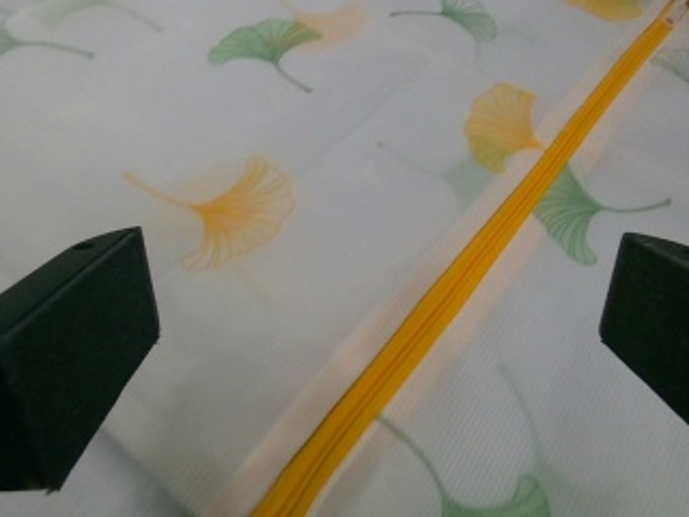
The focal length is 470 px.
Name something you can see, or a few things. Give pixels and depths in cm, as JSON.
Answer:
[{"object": "zipper", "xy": [451, 291], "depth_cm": 16.6}]

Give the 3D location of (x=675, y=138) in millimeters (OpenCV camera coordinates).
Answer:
(157, -57, 220)

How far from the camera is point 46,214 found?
0.165 m

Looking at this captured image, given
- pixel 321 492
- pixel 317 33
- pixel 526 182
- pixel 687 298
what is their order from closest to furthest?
pixel 687 298 → pixel 321 492 → pixel 526 182 → pixel 317 33

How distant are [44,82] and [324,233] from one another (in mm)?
142

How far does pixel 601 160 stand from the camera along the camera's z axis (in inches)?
8.24

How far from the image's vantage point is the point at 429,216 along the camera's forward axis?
183 mm

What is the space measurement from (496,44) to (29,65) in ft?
0.736

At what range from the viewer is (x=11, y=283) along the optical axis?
0.493ft

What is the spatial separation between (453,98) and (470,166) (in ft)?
0.133

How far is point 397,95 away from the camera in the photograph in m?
0.212

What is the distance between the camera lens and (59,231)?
0.531 feet

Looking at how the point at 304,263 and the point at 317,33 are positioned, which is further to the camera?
the point at 317,33

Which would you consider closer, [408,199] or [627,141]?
[408,199]

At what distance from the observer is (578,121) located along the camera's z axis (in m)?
0.220

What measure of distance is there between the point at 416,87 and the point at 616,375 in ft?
0.479

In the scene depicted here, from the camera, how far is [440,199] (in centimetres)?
18.9

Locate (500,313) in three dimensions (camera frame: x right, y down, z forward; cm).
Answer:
(5.5, 1.9, 16.4)
